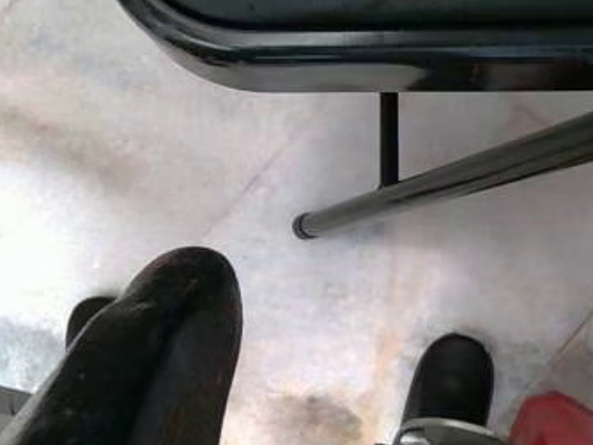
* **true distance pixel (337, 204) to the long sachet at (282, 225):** long sachet not visible
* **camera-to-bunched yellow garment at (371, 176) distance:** bunched yellow garment not found
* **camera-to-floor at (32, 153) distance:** 27.9 inches
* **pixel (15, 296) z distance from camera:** 27.6 inches
